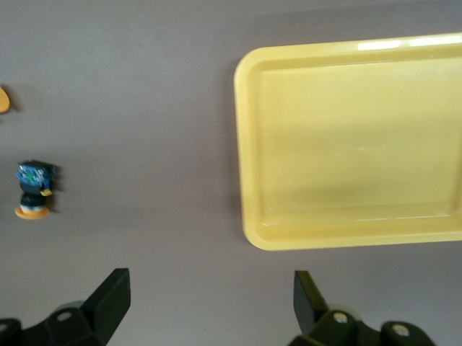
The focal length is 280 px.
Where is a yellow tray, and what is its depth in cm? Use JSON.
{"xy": [350, 125], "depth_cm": 37.0}
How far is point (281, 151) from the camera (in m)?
0.381
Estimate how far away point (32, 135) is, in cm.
38.4
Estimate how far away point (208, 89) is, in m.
0.362
